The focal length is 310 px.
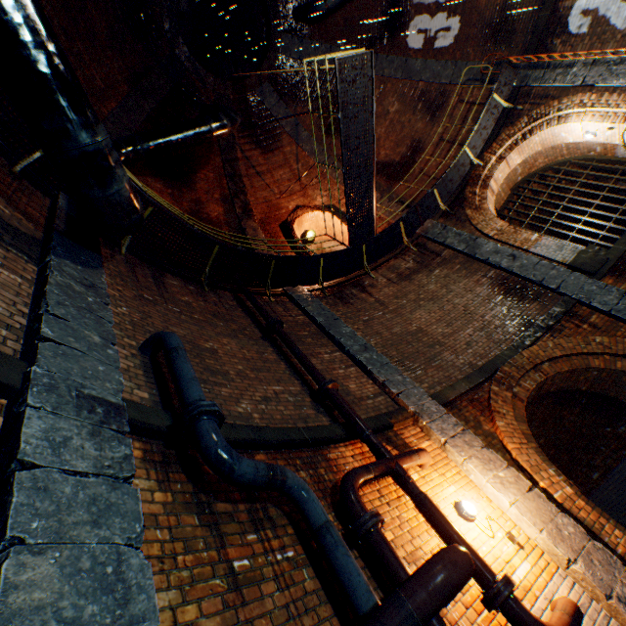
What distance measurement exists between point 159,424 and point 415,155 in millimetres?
13243

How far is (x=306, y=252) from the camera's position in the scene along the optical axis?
37.1 feet

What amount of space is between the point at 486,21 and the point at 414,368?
11846 mm

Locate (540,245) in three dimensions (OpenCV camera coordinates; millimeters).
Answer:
(6306, -1858, 8680)

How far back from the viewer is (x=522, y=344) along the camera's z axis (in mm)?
7293

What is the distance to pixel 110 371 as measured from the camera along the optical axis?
103 inches

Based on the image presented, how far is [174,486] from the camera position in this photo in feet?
7.98

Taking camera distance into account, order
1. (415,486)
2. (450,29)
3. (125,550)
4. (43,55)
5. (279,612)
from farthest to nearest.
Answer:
(450,29) → (415,486) → (43,55) → (279,612) → (125,550)

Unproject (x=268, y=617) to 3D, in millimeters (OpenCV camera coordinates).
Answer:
(-297, 2032, 2088)

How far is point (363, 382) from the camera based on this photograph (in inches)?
250

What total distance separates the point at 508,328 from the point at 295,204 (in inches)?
351

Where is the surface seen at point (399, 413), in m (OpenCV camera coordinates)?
(1.56, 1.81, 5.64)

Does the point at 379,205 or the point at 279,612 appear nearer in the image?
the point at 279,612

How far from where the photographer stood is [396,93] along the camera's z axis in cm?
1252

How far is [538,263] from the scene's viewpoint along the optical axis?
8391 millimetres

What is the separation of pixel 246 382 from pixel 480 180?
34.4 feet

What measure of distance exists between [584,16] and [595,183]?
478 cm

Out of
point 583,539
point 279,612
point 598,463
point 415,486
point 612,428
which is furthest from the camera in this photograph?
point 598,463

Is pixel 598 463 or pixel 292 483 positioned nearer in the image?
pixel 292 483

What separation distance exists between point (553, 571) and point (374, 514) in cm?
279

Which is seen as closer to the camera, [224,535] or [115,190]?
[224,535]

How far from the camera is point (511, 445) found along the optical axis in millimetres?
5371

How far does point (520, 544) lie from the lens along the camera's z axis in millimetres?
4098
